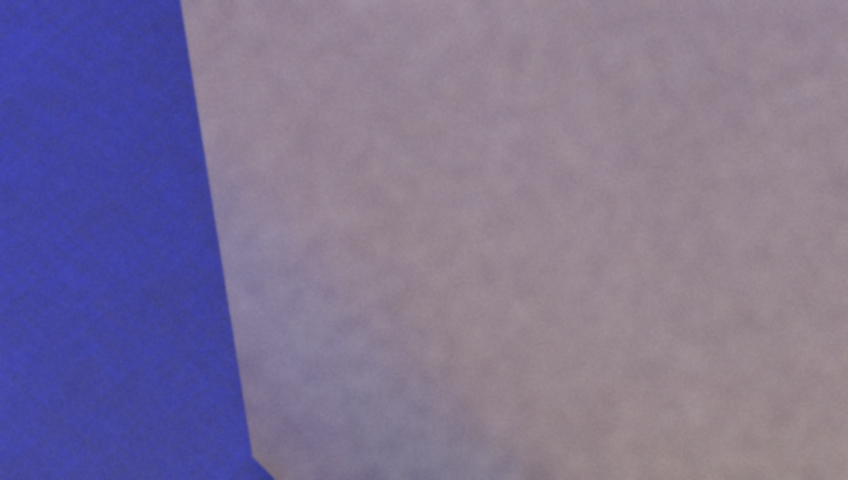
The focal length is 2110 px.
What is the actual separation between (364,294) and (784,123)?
12.5cm

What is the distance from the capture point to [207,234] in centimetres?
45.8

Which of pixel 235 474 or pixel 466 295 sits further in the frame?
pixel 235 474

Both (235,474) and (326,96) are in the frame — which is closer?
(326,96)

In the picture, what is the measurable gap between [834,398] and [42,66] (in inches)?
11.46

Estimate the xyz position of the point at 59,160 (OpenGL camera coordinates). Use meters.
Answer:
(-0.082, 0.018, -0.471)

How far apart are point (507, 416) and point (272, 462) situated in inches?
4.49

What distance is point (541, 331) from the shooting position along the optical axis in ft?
0.937

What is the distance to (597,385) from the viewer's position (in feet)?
0.924

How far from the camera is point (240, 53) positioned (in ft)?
1.020

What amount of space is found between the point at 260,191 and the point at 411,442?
0.162 ft

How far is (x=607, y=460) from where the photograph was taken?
293 mm

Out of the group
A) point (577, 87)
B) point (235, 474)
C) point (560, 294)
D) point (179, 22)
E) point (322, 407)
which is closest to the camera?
point (577, 87)

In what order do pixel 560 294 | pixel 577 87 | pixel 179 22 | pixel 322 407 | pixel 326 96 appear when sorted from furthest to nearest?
pixel 179 22
pixel 322 407
pixel 326 96
pixel 560 294
pixel 577 87

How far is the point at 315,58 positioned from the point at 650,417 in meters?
0.068

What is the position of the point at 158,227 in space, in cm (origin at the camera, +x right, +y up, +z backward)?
(-5.8, 0.3, -45.9)

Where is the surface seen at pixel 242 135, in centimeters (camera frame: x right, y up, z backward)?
(-2.8, 1.6, -32.9)

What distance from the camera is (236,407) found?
43.1 cm

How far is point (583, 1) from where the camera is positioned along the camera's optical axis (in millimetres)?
229

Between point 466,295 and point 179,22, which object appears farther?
point 179,22

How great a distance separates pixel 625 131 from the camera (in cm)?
23.8

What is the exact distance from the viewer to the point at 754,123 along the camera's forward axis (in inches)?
8.56

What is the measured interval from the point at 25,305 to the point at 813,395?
0.803ft
